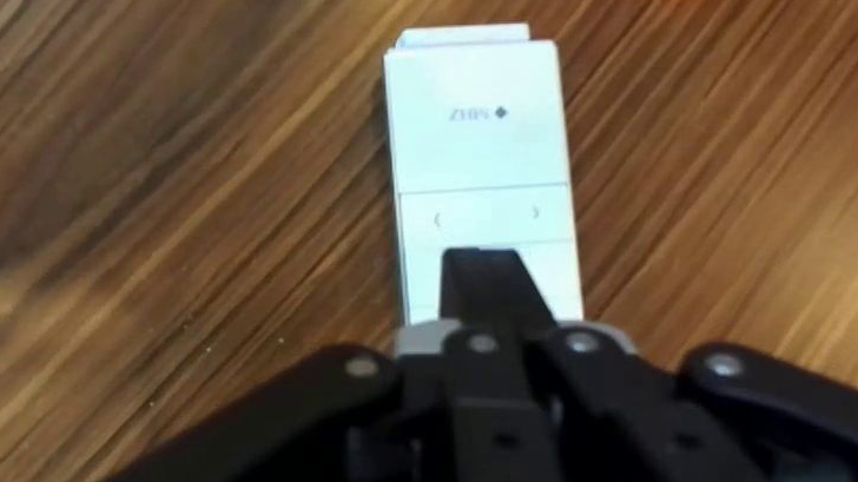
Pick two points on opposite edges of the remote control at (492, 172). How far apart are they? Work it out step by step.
Real size ≈ 4.4 cm
Edges: (392, 181), (569, 166)
Apparent size = √((569 − 392)² + (181 − 166)²) = 178 px
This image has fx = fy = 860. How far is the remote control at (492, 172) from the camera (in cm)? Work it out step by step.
Depth = focal length × real size ÷ apparent size = 860 × 4.4 ÷ 178 = 21.3 cm
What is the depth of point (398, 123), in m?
0.212
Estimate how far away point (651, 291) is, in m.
0.226
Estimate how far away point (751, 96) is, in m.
0.234
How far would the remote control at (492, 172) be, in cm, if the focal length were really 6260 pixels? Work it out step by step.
Depth = focal length × real size ÷ apparent size = 6260 × 4.4 ÷ 178 = 154.7 cm
